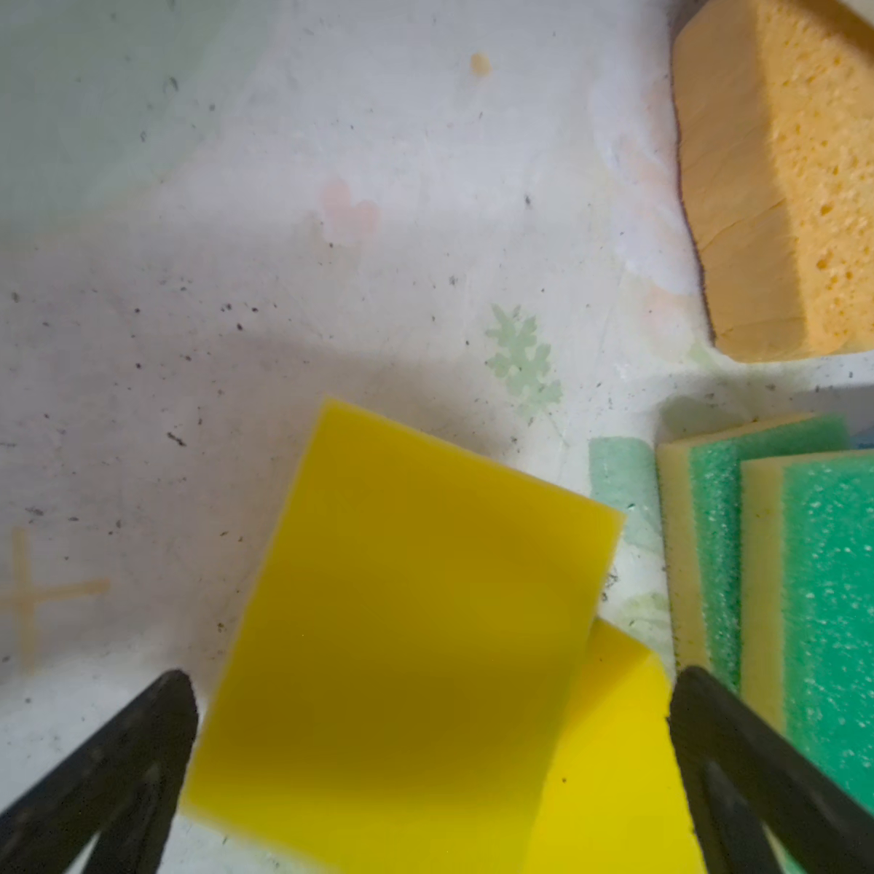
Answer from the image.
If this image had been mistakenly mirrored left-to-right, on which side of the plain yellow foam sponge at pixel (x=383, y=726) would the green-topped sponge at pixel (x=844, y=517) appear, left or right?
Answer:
left
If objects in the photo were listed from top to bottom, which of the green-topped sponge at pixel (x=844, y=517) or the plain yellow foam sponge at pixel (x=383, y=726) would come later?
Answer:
the plain yellow foam sponge
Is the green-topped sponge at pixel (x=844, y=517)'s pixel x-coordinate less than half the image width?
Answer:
no
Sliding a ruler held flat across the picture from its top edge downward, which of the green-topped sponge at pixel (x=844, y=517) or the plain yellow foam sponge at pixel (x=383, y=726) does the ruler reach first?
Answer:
the green-topped sponge
